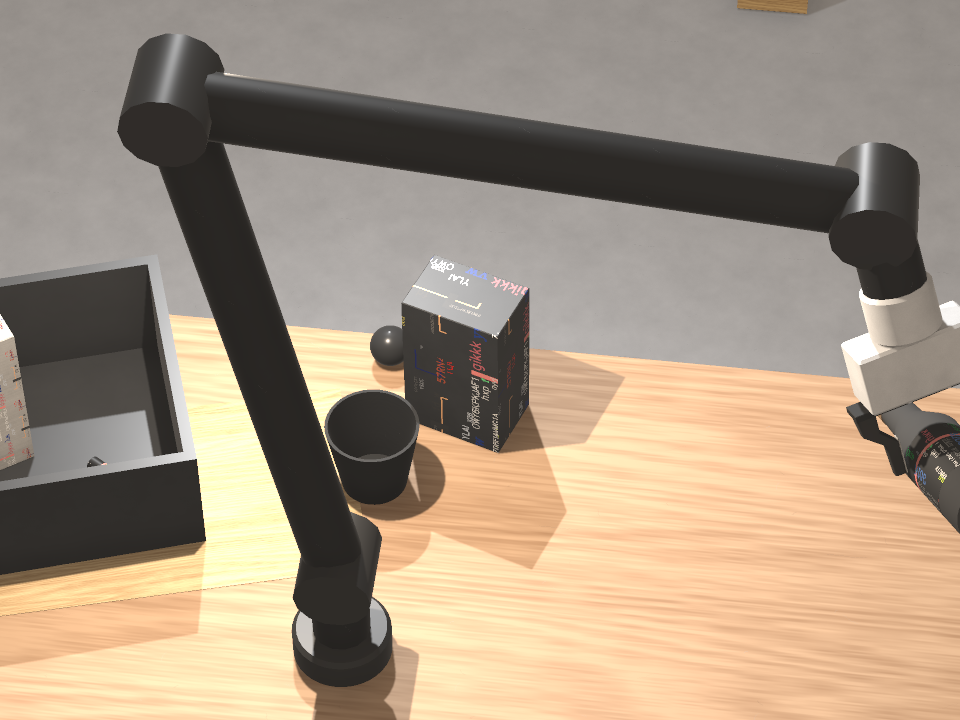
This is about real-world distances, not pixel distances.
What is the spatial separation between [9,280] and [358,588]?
517mm

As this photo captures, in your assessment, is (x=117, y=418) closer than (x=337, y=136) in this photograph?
No

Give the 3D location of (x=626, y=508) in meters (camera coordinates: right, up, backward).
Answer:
(0.138, -0.140, -3.116)

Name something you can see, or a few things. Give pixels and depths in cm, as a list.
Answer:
- box (466, 352): 307.4 cm
- ball (387, 345): 320.8 cm

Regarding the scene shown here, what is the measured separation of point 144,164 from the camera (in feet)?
15.134

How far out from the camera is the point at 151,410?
319.7 centimetres

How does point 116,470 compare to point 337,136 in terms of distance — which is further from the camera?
point 116,470

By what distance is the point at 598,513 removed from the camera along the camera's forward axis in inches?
122.54

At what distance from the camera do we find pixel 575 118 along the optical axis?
466.6 centimetres

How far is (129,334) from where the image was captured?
10.604 feet

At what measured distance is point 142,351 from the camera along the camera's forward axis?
3.247 metres

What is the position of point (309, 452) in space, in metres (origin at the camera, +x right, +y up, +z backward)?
(-0.143, -0.077, -2.776)

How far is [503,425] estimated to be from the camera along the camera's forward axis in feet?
10.322

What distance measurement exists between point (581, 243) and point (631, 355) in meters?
0.213

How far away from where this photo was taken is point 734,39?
4770 mm

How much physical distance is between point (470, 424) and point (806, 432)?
1.060 ft

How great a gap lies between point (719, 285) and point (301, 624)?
62.22 inches
